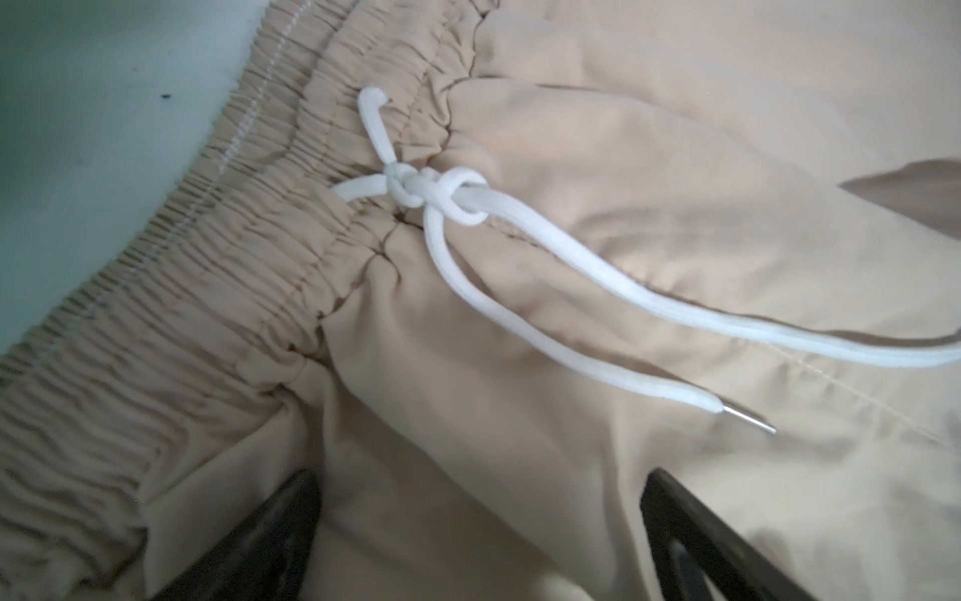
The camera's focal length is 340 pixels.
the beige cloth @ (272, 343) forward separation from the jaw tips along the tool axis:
1.2cm
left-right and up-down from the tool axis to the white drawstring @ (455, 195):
0.5cm to the left, then 6.7cm up
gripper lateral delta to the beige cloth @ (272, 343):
5.3cm to the left
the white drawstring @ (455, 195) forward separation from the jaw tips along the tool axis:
3.9cm
